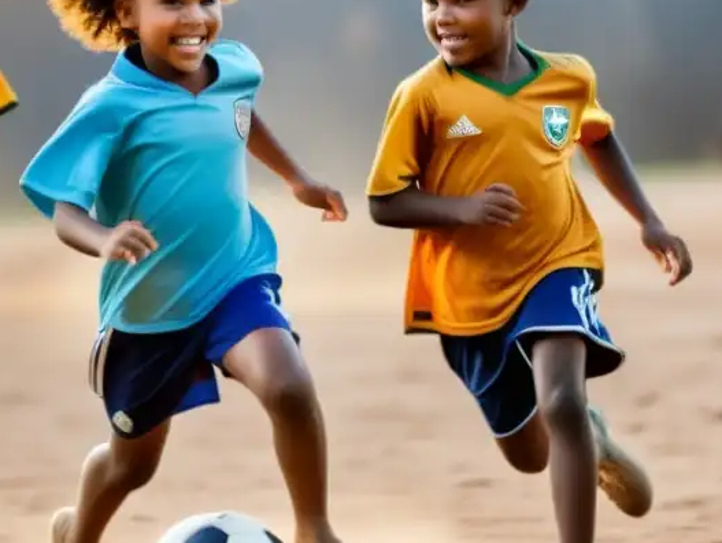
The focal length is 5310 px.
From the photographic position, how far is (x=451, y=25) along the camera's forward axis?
11790 millimetres

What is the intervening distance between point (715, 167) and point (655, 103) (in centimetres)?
236

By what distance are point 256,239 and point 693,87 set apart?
38.2m

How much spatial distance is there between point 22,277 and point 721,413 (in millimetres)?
14774

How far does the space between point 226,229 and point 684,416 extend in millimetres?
7743

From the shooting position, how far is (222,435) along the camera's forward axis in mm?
19395

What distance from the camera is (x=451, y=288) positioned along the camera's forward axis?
1200cm

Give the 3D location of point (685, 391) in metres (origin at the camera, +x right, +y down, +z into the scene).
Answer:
(1.23, 0.45, 20.15)

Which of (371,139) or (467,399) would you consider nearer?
(467,399)

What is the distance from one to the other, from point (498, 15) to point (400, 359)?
11556 mm

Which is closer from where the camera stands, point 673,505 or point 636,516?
point 636,516

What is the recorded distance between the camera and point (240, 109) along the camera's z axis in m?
11.5

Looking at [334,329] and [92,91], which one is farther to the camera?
[334,329]

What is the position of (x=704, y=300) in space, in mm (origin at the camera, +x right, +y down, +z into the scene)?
(1710, 146, 26460)

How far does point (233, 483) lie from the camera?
663 inches

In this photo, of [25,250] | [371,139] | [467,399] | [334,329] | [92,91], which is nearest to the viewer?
[92,91]

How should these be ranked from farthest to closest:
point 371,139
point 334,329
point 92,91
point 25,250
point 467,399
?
point 371,139, point 25,250, point 334,329, point 467,399, point 92,91

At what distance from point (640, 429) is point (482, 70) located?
652cm

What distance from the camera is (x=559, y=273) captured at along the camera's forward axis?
1177 cm

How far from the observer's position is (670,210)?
36.1m

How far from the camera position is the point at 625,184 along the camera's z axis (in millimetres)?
12462

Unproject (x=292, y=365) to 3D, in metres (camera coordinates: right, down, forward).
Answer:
(-0.14, 0.19, 11.00)

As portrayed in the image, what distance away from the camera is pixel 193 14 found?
11.3 metres
